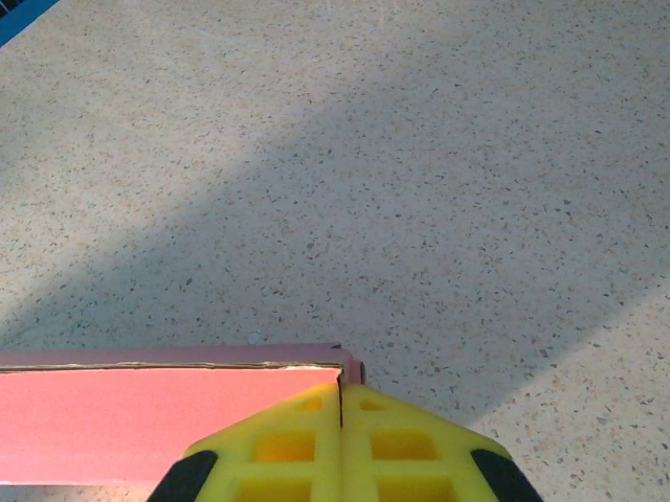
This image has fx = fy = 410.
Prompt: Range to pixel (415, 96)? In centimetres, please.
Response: Looking through the camera, pixel (415, 96) is about 33.5 cm away.

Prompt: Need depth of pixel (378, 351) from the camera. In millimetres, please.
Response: Pixel (378, 351) lies at roughly 237 mm from the camera.

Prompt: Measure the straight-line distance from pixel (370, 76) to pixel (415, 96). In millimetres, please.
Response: A string stretched from pixel (370, 76) to pixel (415, 96) would measure 47 mm.

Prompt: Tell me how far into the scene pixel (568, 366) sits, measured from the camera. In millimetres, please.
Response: Measured from the camera, pixel (568, 366) is 219 mm away.

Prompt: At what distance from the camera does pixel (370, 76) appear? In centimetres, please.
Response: Along the camera's viewing axis, pixel (370, 76) is 35.3 cm out.

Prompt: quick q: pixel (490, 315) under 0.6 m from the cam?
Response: yes

